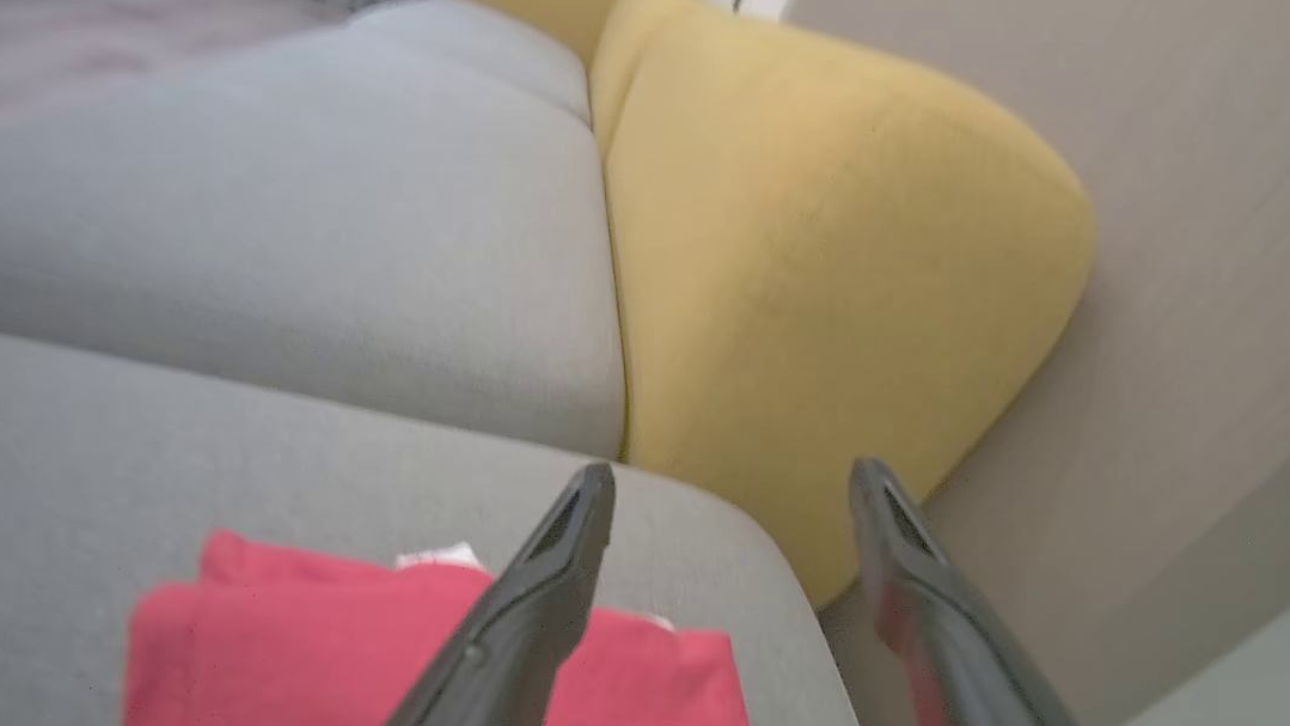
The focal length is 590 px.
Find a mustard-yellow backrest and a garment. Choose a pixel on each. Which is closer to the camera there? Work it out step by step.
Mustard-yellow backrest: at (850, 218), depth: about 41.5 cm
Garment: at (282, 648), depth: about 16.4 cm
Comparison: 16.4 < 41.5
Closer to the camera: garment
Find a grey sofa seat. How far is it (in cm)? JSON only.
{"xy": [123, 453], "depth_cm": 24.9}
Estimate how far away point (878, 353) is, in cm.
47.0
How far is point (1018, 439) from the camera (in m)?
0.562
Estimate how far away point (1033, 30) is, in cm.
67.1
